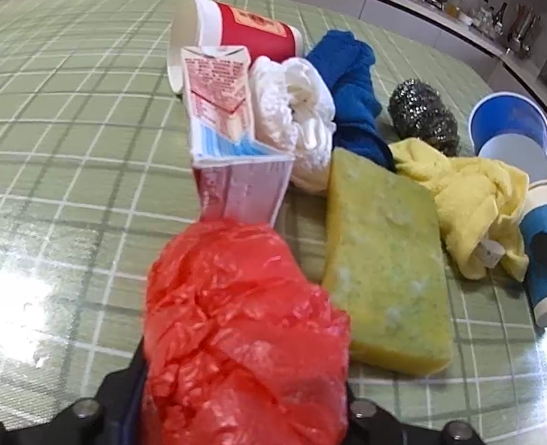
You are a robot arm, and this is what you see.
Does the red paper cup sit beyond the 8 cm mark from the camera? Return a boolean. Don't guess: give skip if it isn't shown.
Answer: True
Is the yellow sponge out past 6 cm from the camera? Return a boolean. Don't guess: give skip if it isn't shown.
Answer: True
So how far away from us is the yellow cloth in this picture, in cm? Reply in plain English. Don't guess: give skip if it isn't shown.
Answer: Depth: 17.4 cm.
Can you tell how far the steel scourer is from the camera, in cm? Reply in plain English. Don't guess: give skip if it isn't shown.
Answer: 23.6 cm or so.
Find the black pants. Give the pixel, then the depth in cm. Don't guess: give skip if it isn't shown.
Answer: skip
